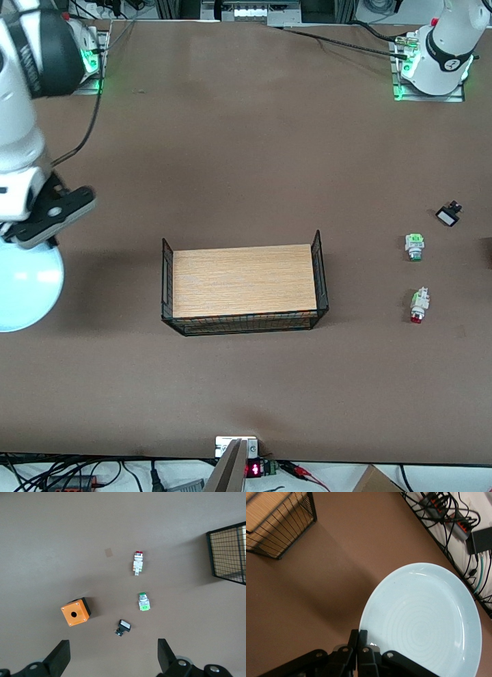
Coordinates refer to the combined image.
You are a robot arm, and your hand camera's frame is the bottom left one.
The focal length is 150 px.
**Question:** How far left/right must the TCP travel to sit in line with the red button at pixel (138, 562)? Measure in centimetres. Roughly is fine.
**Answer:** 6 cm right

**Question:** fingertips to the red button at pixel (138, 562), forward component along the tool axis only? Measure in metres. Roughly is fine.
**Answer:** approximately 0.35 m

